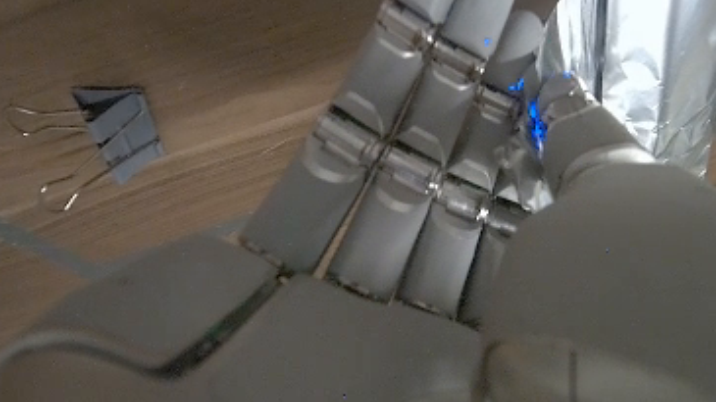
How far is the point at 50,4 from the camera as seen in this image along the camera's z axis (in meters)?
0.24

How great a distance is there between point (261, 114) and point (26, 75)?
4.57 inches

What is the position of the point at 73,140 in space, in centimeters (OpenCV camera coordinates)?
(-16.8, -3.4, 31.1)

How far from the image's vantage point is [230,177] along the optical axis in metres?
0.36

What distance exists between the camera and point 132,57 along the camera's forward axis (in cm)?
27.1

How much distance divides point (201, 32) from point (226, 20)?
1.6 cm

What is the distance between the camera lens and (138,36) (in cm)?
26.1

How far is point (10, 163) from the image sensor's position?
1.050ft

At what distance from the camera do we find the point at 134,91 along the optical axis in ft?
0.94

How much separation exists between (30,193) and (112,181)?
1.87 inches

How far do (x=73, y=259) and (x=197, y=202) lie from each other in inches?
4.53

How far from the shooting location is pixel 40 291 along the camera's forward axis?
0.44 m

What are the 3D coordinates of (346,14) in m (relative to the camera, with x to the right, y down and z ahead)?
(-0.004, -0.101, 0.263)

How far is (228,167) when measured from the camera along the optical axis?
35.0 cm

